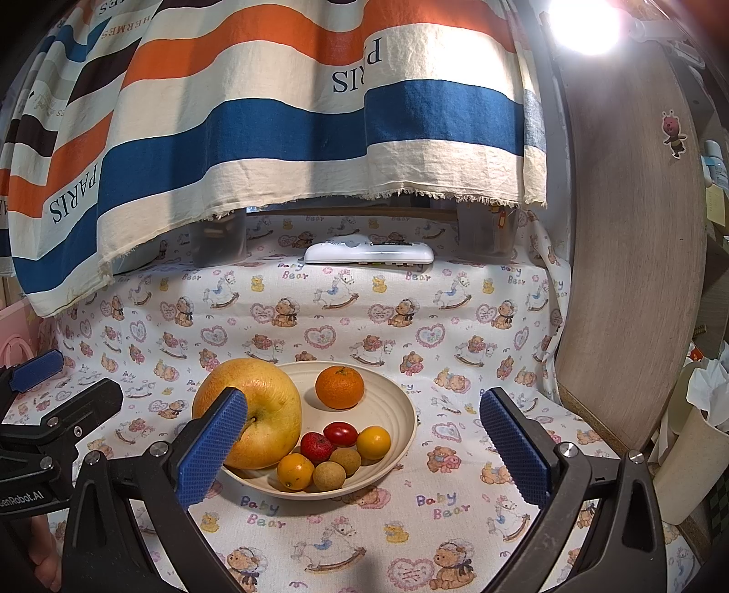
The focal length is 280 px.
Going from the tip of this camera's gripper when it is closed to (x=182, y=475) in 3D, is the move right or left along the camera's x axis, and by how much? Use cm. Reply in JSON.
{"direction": "left", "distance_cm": 4.8}

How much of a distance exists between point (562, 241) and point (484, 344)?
18.4 centimetres

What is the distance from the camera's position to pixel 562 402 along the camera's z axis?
0.307m

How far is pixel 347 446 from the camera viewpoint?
21.1 centimetres

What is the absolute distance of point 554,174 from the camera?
29.0cm

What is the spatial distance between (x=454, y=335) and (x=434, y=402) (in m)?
0.087

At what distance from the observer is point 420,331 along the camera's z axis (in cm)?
33.0

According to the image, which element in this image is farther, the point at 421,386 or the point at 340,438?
the point at 421,386

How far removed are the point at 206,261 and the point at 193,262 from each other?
0.094 ft

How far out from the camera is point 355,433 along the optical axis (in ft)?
0.716

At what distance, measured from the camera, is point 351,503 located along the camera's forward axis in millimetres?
168

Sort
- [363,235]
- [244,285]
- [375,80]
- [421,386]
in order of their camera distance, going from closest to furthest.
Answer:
1. [375,80]
2. [244,285]
3. [421,386]
4. [363,235]

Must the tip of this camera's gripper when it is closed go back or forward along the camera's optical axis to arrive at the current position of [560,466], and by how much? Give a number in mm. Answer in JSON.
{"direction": "back", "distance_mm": 78}

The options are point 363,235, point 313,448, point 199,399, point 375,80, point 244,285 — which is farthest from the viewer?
point 363,235

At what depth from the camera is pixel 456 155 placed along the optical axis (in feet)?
0.701

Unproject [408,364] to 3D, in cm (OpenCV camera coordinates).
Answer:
(5.5, 7.1, 34.2)

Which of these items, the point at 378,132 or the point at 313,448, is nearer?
the point at 313,448

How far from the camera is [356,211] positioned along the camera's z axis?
41.6 cm

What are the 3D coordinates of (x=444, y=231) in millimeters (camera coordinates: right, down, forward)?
(122, -117, 408)

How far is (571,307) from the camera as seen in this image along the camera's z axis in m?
0.302

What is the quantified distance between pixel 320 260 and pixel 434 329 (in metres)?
0.157

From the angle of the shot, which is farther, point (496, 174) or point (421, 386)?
point (421, 386)

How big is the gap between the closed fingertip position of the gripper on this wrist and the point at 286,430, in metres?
0.094

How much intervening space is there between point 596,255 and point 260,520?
0.429 metres

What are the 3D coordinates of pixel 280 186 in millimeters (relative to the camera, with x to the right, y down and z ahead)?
(-85, -122, 256)

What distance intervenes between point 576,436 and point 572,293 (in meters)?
0.186

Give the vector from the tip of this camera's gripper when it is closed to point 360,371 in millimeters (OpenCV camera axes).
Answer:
(-6, 36, 187)
